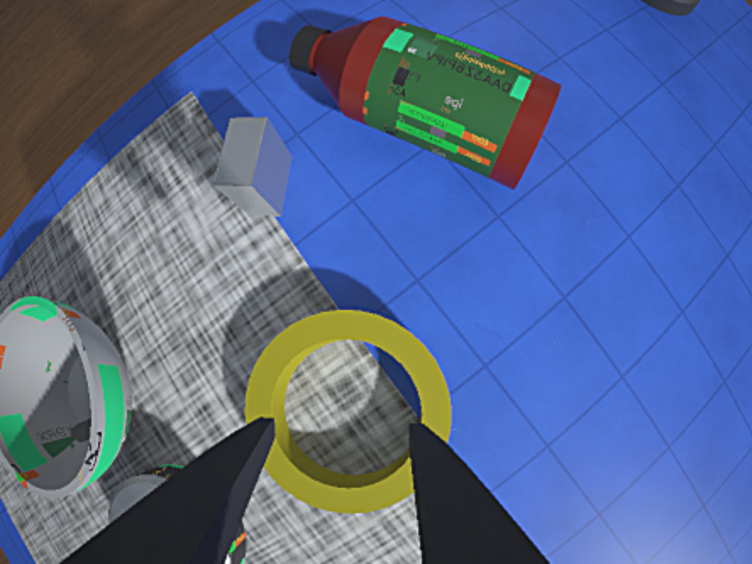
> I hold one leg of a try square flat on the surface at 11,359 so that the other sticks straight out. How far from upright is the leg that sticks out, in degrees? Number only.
78
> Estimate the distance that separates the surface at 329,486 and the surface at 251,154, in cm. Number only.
17.0
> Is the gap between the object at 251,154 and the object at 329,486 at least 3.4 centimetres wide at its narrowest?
yes
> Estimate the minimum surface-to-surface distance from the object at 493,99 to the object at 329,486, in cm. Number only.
8.9
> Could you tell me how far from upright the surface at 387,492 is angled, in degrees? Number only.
89
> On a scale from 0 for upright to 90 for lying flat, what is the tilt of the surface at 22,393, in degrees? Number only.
21
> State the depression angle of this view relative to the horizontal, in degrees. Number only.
80
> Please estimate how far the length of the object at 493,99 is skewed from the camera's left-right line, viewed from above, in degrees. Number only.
27
